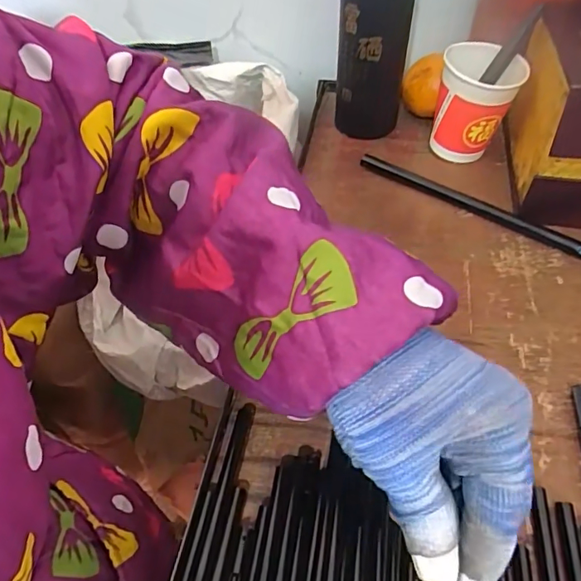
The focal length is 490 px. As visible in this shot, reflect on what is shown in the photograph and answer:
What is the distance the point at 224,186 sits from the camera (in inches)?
9.06

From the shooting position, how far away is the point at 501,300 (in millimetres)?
369

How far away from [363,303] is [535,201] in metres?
0.29

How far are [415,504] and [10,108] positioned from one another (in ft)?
0.75

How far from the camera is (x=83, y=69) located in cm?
23.0

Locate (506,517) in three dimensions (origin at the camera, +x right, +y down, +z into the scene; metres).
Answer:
(0.079, 0.083, 0.180)

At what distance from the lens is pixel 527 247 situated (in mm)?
403

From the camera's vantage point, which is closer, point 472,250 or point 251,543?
point 251,543

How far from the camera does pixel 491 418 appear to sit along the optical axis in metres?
0.18

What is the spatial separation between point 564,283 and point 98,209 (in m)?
0.34

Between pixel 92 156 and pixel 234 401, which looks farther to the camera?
pixel 234 401

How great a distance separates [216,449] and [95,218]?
15.9cm

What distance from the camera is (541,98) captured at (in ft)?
1.38

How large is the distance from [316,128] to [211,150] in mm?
301

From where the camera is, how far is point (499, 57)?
44.3 centimetres

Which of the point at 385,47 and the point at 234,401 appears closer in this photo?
the point at 234,401

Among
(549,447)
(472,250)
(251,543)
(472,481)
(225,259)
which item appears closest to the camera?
(472,481)

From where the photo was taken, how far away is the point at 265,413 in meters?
0.32

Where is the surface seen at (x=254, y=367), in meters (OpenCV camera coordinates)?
(-0.016, 0.034, 0.216)

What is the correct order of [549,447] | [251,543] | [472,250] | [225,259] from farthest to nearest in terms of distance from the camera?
[472,250], [549,447], [251,543], [225,259]

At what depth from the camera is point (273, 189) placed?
0.709ft

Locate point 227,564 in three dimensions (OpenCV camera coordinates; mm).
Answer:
(-33, 142, 255)

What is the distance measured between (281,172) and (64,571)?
0.27 m
